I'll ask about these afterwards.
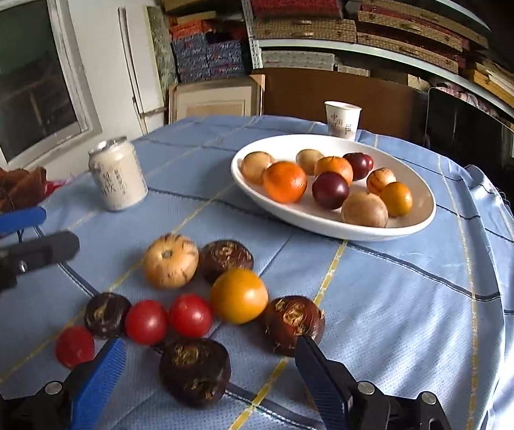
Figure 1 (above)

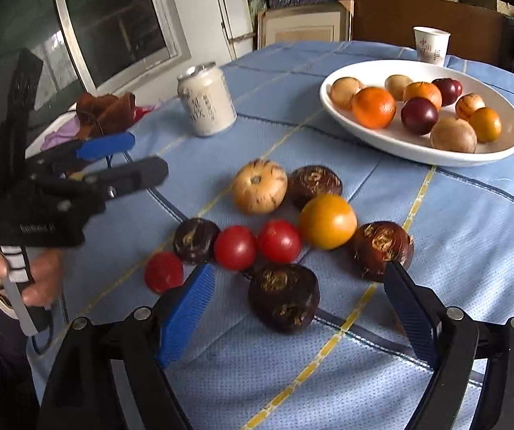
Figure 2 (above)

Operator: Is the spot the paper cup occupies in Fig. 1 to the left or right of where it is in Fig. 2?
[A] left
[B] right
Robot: [A] left
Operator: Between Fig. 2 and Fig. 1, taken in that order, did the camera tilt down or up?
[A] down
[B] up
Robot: [B] up
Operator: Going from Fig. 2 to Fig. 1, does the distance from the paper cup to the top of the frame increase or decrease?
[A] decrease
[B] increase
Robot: [B] increase
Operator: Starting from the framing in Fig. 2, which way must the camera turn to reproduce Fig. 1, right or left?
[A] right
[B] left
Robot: [A] right
